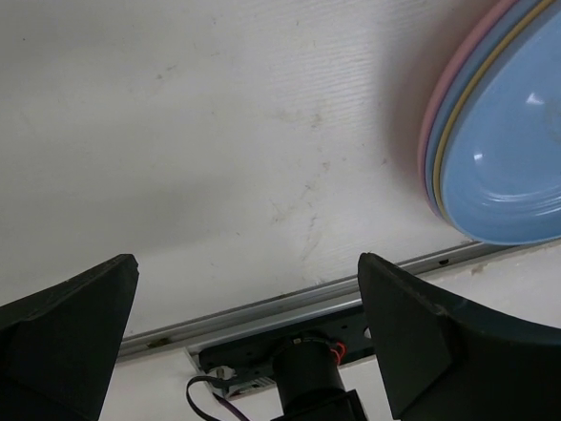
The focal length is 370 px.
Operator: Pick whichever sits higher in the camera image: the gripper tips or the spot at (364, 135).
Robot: the spot at (364, 135)
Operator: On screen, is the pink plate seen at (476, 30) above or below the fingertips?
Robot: above
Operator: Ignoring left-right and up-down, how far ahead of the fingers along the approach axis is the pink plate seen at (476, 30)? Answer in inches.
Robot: 4.6 inches
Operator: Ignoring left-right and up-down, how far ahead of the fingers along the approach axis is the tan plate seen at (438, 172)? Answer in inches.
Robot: 3.3 inches
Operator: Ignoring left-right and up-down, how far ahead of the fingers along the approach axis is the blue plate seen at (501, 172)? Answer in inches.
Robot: 4.0 inches
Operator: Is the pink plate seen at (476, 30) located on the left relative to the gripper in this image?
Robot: nope
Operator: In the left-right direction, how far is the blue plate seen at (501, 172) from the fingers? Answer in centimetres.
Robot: 17.1 centimetres to the right
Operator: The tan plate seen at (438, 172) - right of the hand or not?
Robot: yep
